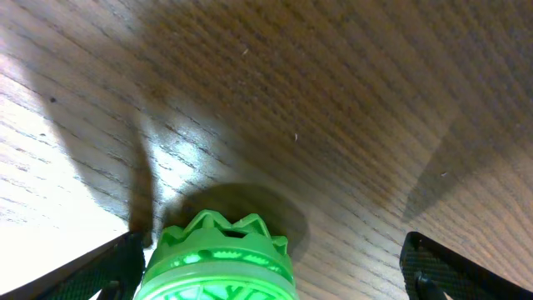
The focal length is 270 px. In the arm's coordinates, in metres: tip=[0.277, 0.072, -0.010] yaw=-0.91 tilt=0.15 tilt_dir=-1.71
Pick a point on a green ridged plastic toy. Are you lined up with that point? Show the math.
Green ridged plastic toy: pixel (219, 261)
Where the gripper would land: (265, 243)
Offset right in the picture ≈ -0.014 m
Offset up in the picture ≈ 0.015 m (measured parallel to the ground, though from here the point appears below the landing spot)
Picture right, in the arm's axes = (cos(yaw), sin(yaw)) = (cos(-0.91), sin(-0.91)) = (0.614, -0.790)
Picture up, in the arm's axes = (-sin(yaw), cos(yaw)) = (0.790, 0.614)
Move = offset right × picture right + offset up × picture up = -0.014 × (0.614, -0.790) + 0.015 × (0.790, 0.614) = (0.003, 0.020) m
New position = tip + move = (0.277, 0.072) + (0.003, 0.020) = (0.280, 0.092) m
Length of the move = √(0.003² + 0.020²) = 0.02022 m
Lined up (within 0.02 m)? 0.02022 ≥ 0.02, so no
